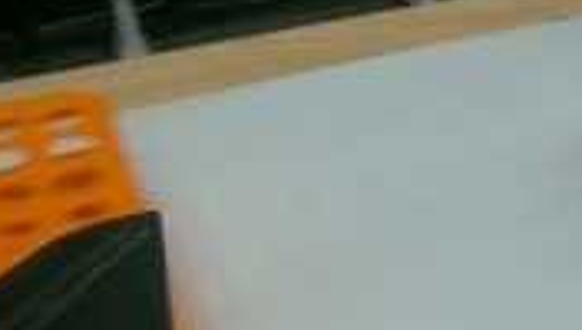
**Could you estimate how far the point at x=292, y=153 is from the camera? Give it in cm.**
36.0 centimeters

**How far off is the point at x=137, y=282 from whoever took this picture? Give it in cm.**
8.3 centimeters

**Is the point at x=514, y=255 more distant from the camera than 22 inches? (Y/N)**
N

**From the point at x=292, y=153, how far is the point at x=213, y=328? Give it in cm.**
11.4 centimeters

